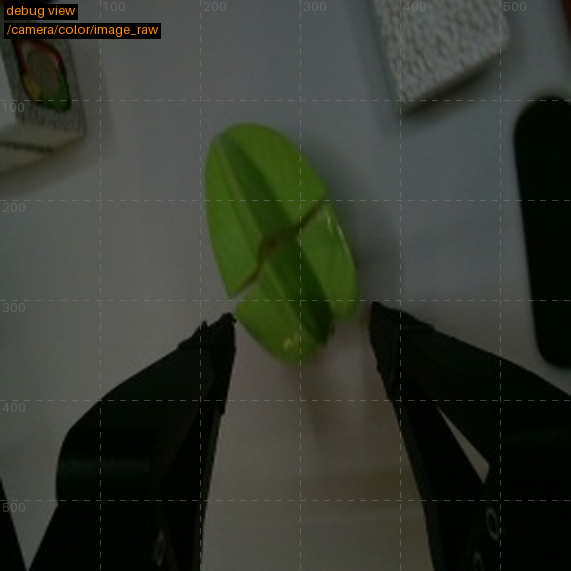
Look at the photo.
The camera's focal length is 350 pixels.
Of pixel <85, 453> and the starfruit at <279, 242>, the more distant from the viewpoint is the starfruit at <279, 242>.
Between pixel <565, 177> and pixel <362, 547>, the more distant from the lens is pixel <362, 547>.
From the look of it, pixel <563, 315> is 13.3 centimeters from the camera.
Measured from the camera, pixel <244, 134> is 13.2 centimeters away.
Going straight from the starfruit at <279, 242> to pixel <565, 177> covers 10.6 centimeters.
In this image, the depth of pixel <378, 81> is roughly 14.0 centimeters.
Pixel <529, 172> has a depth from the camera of 13.0 centimeters.
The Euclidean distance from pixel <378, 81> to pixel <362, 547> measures 16.2 centimeters.
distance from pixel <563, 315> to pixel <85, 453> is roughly 16.1 centimeters
